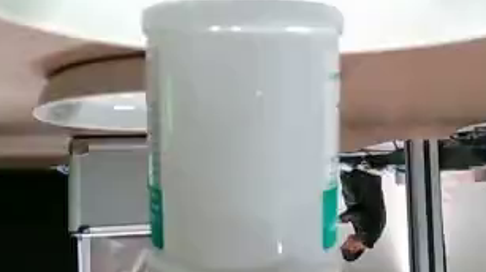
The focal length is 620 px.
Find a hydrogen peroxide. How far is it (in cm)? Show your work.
Position in the image: (243, 188)
Endpoints: (151, 222), (336, 222)
Size in pixels = 336 - 151 = 185 px
True size ≈ 4.0 cm
Depth = focal length × true size / size in pixels = 620 × 4.0 / 185 = 13.4 cm
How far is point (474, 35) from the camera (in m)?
0.201
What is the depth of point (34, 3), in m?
0.164
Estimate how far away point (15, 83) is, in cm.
37.5
